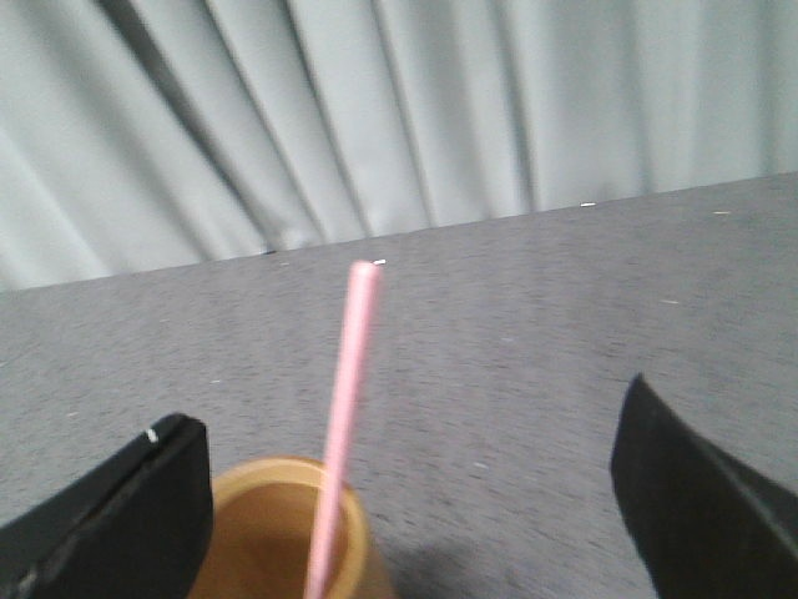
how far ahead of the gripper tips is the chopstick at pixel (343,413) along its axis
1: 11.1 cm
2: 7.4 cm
1
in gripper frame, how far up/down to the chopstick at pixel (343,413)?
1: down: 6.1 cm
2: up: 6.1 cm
1
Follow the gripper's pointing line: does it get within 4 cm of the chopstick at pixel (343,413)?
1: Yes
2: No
2
